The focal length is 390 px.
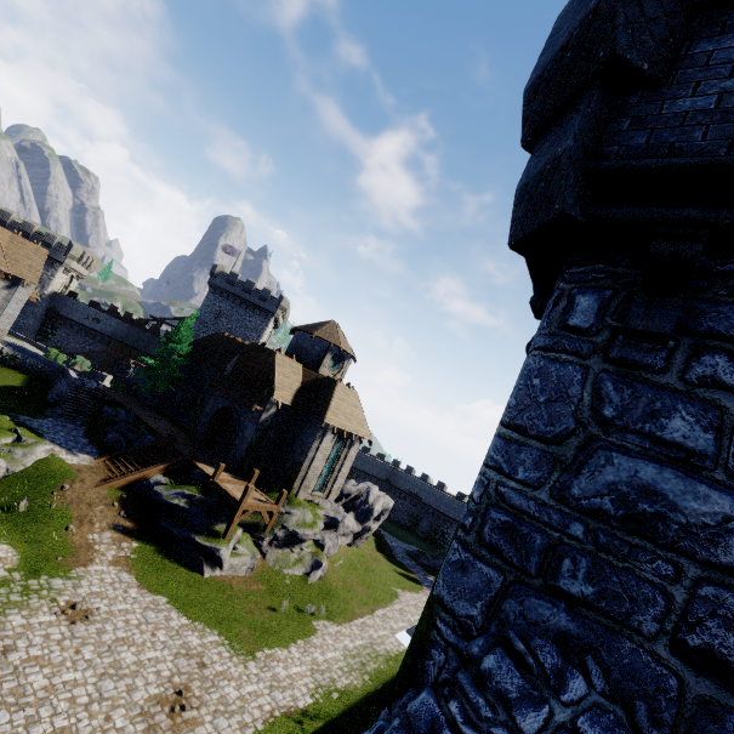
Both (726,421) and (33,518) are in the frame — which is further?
(33,518)

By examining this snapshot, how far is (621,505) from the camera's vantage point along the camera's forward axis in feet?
9.73

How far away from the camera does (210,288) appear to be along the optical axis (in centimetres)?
5552

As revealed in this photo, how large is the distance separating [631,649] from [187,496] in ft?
77.5

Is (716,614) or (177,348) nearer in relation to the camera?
(716,614)

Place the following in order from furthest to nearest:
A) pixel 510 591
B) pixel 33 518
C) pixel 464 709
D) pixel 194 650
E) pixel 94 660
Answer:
1. pixel 33 518
2. pixel 194 650
3. pixel 94 660
4. pixel 510 591
5. pixel 464 709

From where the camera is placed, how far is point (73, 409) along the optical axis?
1153 inches

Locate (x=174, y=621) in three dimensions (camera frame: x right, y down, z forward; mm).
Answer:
(-8250, 10879, 16364)

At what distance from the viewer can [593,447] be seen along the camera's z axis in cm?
318

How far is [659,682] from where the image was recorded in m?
2.55

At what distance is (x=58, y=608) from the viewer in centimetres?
1428

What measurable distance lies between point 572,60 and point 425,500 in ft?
195

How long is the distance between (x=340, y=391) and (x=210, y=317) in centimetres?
3324

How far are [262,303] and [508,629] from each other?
186 ft

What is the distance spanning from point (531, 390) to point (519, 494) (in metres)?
0.95

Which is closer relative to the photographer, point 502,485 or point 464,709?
point 464,709

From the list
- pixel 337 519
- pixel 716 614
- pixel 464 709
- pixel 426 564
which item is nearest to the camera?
pixel 716 614

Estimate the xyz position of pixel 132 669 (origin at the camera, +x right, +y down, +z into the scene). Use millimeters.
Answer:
(-8135, 10482, 13265)

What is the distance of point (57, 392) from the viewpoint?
29806 mm

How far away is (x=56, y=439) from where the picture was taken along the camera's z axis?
23.9 m

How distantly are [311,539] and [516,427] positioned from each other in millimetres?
25108

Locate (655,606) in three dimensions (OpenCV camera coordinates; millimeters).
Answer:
(1964, 1631, 2686)

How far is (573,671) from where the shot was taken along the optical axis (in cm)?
270
